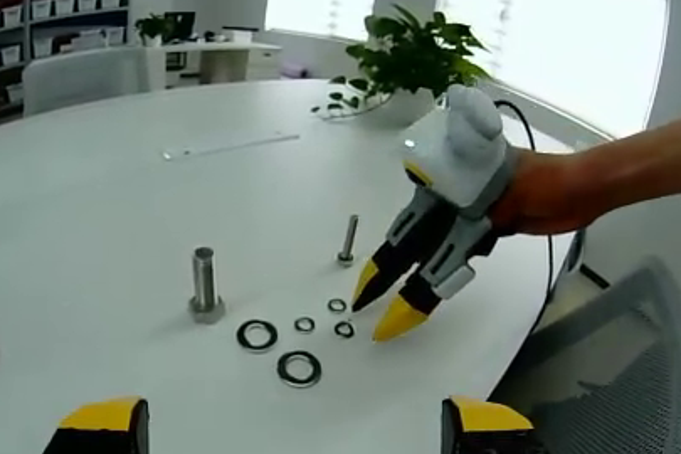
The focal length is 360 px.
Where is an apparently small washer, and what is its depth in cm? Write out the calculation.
Location: (298, 353)
Endpoints: (278, 369), (320, 369)
Apparent size = 320 - 278 = 42 px
Physical size: about 3.4 cm
Distance = focal length * physical size / apparent size = 360 * 3.4 / 42 = 29.1 cm
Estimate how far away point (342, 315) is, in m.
0.335
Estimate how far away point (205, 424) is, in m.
0.230
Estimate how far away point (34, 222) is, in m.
0.401
